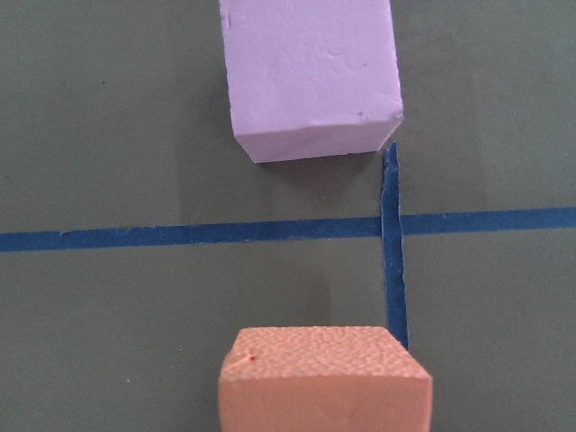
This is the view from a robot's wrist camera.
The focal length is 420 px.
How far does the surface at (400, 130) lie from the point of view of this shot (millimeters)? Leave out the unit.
208
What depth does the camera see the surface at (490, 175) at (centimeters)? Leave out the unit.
20.5
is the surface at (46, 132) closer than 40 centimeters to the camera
yes
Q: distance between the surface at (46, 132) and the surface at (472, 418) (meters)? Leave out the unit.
0.256
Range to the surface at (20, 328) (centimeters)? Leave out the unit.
21.1
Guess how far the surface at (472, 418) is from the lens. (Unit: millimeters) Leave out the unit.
201
